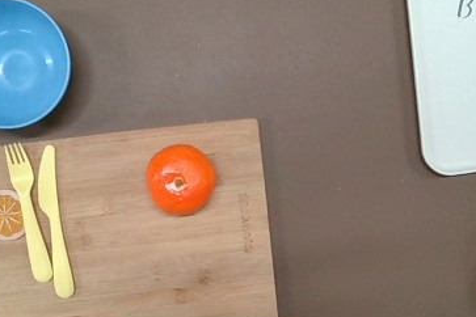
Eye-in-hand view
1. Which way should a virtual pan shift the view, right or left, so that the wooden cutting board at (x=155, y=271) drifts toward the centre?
left
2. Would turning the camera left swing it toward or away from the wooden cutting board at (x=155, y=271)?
toward
